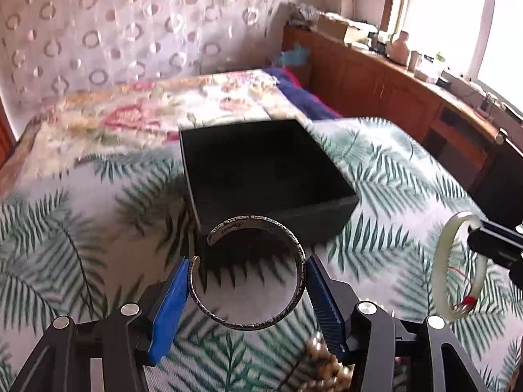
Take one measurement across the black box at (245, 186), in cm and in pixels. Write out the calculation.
Real size ≈ 14.9 cm
Endpoints: (188, 193), (343, 176)
Size in the image = √((343 - 188)² + (193 - 176)²) = 156 px
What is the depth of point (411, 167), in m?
0.32
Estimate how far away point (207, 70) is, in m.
1.87
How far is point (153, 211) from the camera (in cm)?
23.2
